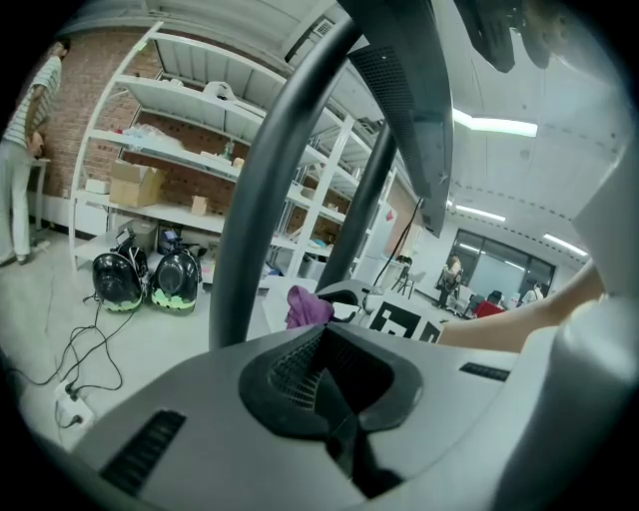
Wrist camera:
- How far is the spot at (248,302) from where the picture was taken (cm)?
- About 14.6 centimeters.
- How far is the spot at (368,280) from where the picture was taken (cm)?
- About 245.3 centimeters.
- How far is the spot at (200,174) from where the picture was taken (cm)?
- About 119.0 centimeters.
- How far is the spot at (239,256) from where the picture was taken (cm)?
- About 12.5 centimeters.
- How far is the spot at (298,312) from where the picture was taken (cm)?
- About 22.0 centimeters.
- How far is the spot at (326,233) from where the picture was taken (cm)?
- About 235.4 centimeters.
